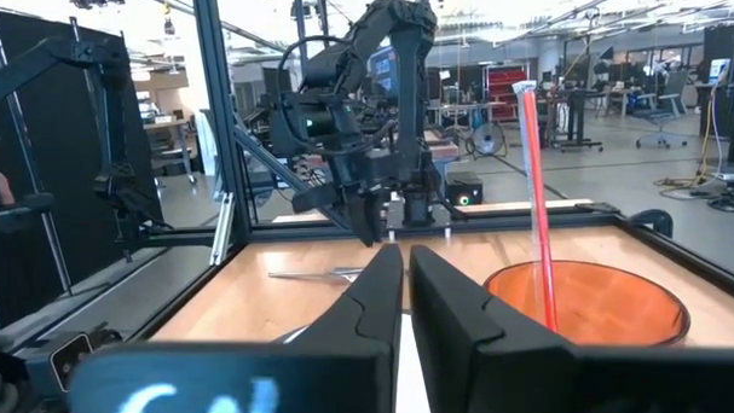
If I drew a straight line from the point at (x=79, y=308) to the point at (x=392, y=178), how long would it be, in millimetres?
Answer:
approximately 2300 millimetres
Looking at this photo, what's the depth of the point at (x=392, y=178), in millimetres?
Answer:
approximately 564 millimetres
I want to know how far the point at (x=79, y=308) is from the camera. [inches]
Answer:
approximately 83.3 inches
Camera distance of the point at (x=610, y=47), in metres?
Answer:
approximately 4.212 metres
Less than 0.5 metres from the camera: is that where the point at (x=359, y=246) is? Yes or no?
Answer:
no
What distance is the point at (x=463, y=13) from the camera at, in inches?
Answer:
approximately 164.5 inches
